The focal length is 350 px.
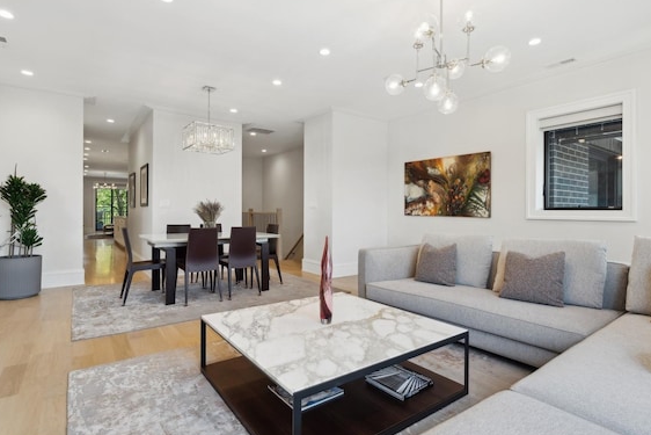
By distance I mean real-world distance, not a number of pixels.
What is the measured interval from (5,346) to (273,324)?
7.80ft

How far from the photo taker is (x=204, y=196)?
20.9ft

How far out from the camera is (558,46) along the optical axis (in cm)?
361

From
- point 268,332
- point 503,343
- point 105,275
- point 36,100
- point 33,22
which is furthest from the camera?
point 105,275

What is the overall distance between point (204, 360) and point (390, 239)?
4.72 m

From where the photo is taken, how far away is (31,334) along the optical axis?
10.1ft

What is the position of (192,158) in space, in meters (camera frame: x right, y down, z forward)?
(-2.37, -1.06, 6.24)

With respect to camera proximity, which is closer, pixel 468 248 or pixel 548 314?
pixel 548 314

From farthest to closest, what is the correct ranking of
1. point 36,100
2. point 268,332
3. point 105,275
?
1. point 105,275
2. point 36,100
3. point 268,332

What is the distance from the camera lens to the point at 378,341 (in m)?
1.84

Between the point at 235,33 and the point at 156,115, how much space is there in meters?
3.15

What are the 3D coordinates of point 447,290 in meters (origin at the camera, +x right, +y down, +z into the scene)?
(1.04, 0.62, 2.99)

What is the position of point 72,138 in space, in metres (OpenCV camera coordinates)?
(-3.68, -1.15, 5.08)

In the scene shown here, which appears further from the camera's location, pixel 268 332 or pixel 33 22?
pixel 33 22

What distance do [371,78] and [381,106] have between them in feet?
4.03

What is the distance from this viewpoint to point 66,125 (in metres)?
5.05

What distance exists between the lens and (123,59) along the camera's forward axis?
154 inches

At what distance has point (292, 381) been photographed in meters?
1.40

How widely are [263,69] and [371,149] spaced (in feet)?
9.10

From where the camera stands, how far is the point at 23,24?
3182 mm

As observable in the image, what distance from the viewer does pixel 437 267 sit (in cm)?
325

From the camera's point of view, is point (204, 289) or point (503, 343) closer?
point (503, 343)

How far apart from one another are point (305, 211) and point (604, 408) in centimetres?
563
